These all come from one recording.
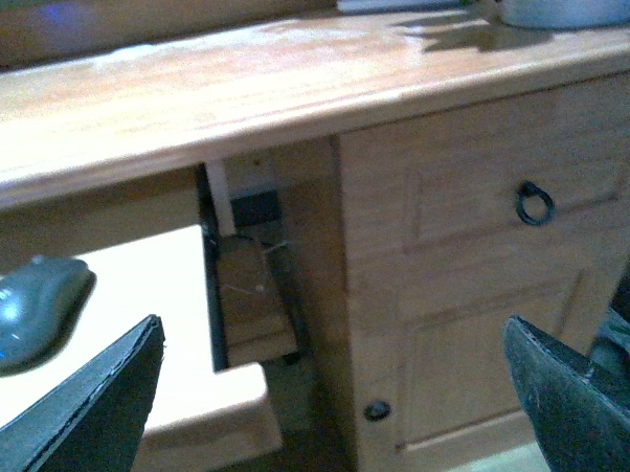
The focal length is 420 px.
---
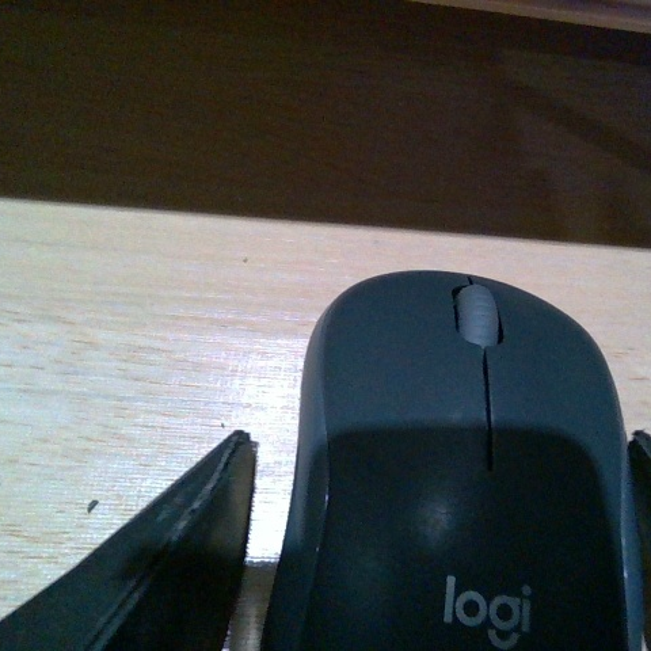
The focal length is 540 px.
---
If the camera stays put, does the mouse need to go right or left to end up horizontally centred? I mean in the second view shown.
left
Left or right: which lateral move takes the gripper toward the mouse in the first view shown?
left
